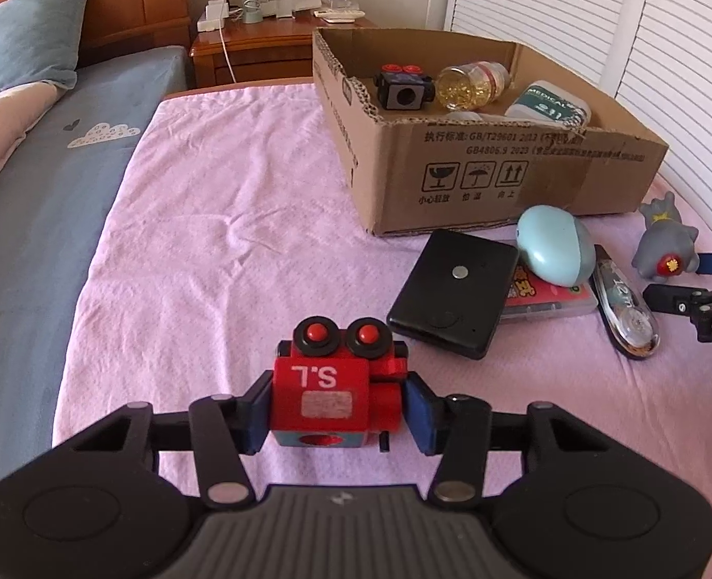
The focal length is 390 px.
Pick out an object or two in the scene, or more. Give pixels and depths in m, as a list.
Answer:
- egg-shaped case (556,246): 0.190 m
- toy block (404,88): 0.297 m
- bed (222,209): 0.235 m
- flat case (455,297): 0.180 m
- card box (543,297): 0.193 m

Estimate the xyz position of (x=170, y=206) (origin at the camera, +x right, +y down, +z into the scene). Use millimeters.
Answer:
(-126, -56, 237)

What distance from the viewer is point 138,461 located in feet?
0.210

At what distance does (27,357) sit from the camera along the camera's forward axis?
235 millimetres

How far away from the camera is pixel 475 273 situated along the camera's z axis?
18.6 centimetres

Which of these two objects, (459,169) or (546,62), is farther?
(546,62)

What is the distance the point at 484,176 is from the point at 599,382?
0.131m

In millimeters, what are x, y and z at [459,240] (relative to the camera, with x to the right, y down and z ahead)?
(56, -26, 201)

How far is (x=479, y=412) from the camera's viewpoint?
0.296 ft

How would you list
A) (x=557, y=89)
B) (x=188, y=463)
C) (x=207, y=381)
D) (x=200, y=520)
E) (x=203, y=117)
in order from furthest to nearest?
(x=203, y=117), (x=557, y=89), (x=207, y=381), (x=188, y=463), (x=200, y=520)

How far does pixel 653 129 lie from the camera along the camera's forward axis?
18.55 inches

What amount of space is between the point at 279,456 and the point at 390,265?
118mm

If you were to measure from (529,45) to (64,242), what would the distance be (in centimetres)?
103.0

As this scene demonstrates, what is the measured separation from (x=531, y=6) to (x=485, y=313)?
955mm

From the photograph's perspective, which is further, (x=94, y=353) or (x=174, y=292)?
(x=174, y=292)

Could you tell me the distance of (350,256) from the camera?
21.6 centimetres

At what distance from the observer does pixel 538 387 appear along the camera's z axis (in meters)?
0.171

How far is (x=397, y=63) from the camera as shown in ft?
1.198
